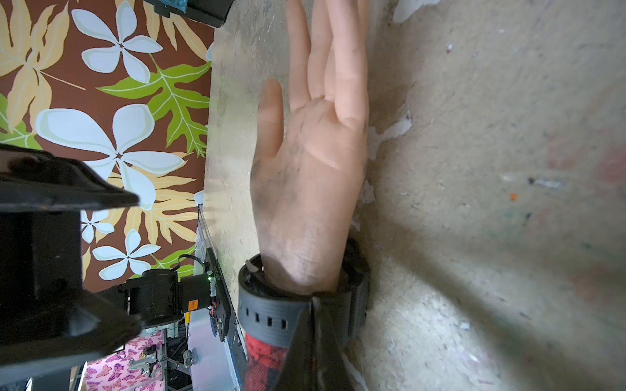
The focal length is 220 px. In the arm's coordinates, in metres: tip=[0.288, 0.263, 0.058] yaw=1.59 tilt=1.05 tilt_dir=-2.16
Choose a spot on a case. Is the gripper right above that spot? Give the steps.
Case: pixel (355, 287)
Where the gripper would land: (345, 309)
Gap right in the picture ≈ -0.002 m
Gap up in the picture ≈ 0.007 m
Picture right, in the arm's axes = (cos(yaw), sin(yaw)) = (cos(1.59), sin(1.59)) = (-0.019, 1.000)
Picture up, in the arm's axes = (-sin(yaw), cos(yaw)) = (-1.000, -0.019)
Move = gap right × picture right + gap up × picture up = -0.002 × (-0.019, 1.000) + 0.007 × (-1.000, -0.019) = (-0.007, -0.002) m
Goal = tip + move = (0.288, 0.263) + (-0.007, -0.002) = (0.281, 0.261) m
Distance to move = √((-0.007)² + (-0.002)²) = 0.007 m
Lined up (within 0.02 m)? 0.007 < 0.02, so yes
